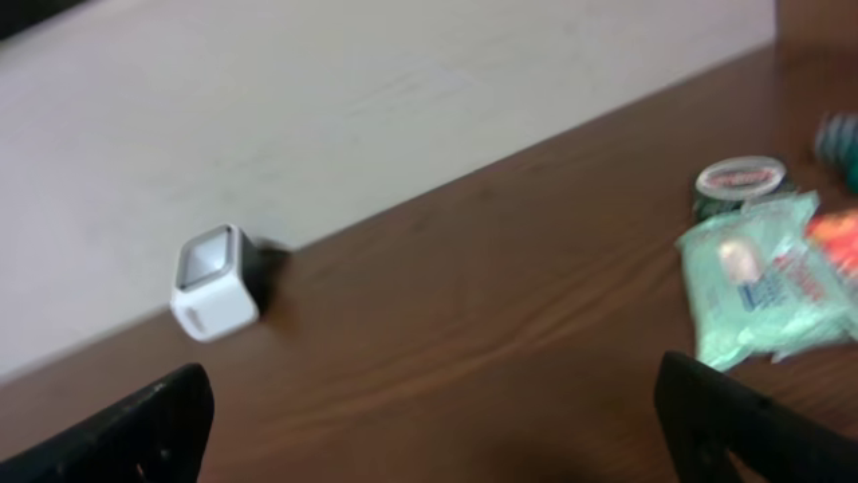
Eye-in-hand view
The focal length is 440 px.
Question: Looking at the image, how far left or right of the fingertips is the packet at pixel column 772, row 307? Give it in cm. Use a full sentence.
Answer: Measured sideways from the fingers, the position of the packet at pixel column 772, row 307 is 19.2cm right.

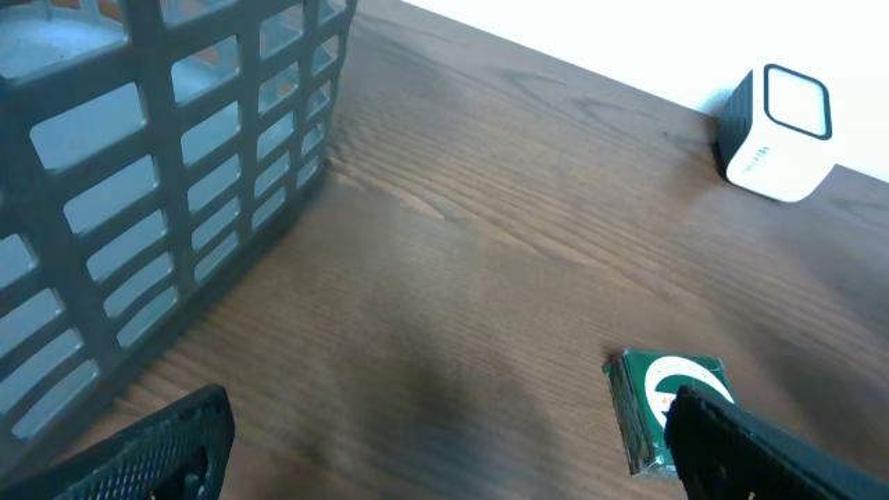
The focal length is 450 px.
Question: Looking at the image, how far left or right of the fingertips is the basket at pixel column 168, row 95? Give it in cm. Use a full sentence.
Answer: Measured sideways from the fingers, the position of the basket at pixel column 168, row 95 is 7.4cm left.

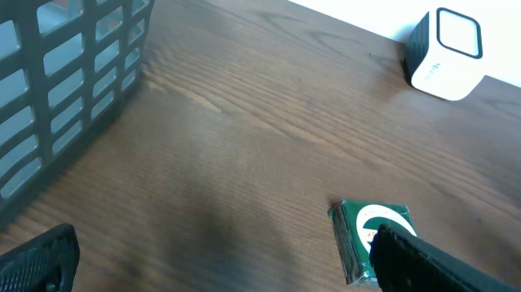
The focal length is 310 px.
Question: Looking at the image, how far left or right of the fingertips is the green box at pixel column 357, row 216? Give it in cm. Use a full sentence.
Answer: Measured sideways from the fingers, the position of the green box at pixel column 357, row 216 is 10.9cm right.

